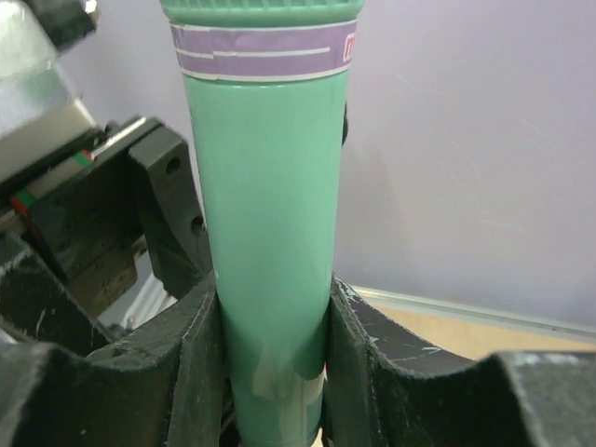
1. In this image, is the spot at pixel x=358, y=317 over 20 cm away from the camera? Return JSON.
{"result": false}
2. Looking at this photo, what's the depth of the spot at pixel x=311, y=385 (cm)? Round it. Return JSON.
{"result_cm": 12}
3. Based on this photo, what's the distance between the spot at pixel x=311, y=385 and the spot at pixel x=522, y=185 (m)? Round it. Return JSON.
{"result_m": 0.47}
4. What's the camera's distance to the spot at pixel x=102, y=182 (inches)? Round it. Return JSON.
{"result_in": 6}
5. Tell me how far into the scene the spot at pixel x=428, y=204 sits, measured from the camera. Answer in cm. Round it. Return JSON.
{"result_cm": 54}
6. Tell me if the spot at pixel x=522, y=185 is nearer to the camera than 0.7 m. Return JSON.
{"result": true}
